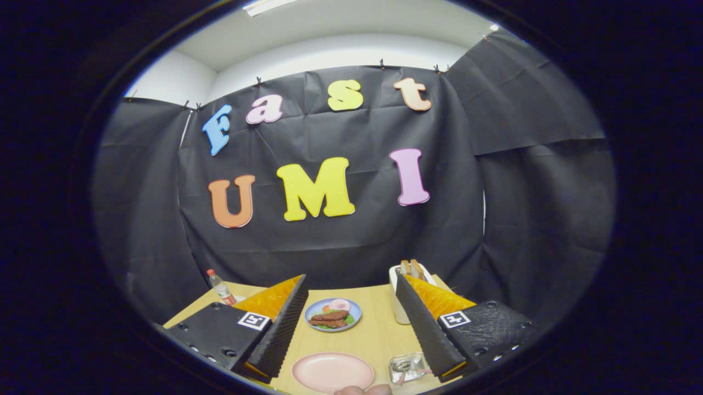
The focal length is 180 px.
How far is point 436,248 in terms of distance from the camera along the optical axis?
0.823m

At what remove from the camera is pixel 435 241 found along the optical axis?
82.3 cm

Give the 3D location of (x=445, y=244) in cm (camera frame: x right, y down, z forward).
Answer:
(46.6, 26.5, 82.0)

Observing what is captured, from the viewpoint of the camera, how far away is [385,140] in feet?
2.674

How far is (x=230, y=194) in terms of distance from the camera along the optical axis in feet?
2.538

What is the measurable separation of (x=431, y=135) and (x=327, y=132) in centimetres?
53.3

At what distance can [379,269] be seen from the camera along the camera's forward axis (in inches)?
31.74

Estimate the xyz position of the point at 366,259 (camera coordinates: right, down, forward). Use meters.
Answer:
(0.046, 0.321, 0.802)

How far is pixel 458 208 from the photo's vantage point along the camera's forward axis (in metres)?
0.811

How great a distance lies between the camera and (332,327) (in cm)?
40.3

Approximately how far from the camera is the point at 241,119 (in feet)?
2.558

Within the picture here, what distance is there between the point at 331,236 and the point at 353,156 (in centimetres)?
44.2

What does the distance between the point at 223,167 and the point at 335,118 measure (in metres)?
0.702

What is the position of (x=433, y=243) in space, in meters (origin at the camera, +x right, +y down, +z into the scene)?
(0.396, 0.256, 0.824)

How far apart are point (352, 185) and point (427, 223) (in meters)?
0.423

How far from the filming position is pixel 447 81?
77.8 centimetres

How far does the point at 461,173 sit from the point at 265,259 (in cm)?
114.3

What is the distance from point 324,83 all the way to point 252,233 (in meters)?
1.039
